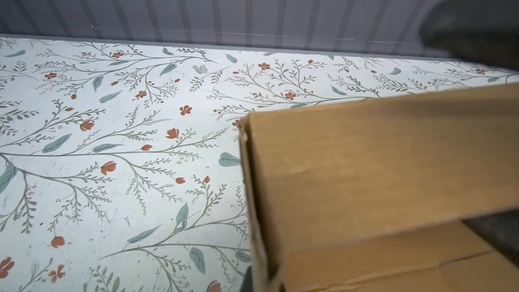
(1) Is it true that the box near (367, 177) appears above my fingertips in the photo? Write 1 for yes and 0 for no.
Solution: 1
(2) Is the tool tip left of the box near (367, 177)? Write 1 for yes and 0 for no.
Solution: 1
